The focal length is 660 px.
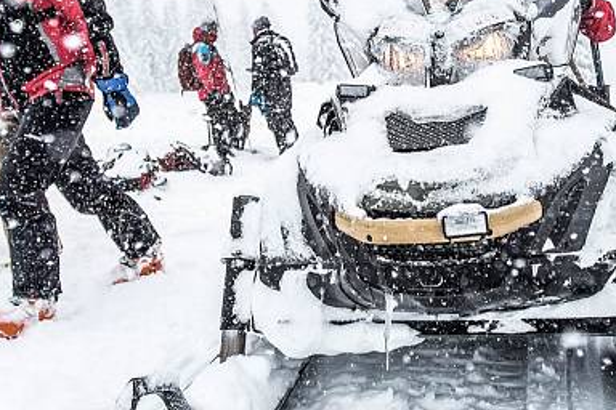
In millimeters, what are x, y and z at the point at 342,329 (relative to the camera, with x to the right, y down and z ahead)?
(132, 454, 2448)

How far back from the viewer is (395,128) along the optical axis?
2355 millimetres

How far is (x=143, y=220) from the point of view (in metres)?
4.26

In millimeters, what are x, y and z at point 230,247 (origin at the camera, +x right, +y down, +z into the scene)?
(-314, 173, 2826)

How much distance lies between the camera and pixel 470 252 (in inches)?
80.2

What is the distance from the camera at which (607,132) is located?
2.26m

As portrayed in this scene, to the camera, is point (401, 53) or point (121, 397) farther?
point (401, 53)

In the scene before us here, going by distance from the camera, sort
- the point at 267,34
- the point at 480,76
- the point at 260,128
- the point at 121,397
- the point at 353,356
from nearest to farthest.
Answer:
1. the point at 121,397
2. the point at 480,76
3. the point at 353,356
4. the point at 267,34
5. the point at 260,128

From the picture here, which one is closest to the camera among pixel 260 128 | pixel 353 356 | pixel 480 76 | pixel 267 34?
pixel 480 76

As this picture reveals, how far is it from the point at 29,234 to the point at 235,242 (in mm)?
1322

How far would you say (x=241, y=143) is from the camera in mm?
12164

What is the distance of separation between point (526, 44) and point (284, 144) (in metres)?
8.64

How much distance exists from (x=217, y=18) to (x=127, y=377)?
10.4m

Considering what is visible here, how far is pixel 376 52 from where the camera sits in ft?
9.52

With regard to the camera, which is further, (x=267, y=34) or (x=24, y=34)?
(x=267, y=34)

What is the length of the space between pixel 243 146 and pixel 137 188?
14.8ft

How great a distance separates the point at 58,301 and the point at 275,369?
193cm

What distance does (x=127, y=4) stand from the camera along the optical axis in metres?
53.6

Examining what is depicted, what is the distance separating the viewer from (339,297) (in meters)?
2.36

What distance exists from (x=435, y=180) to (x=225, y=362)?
3.48 feet

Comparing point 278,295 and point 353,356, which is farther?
point 353,356

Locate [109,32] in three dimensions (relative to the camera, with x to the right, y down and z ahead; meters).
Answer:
(-1.14, -1.01, 4.00)

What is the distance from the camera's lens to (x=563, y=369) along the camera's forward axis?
2.62 m
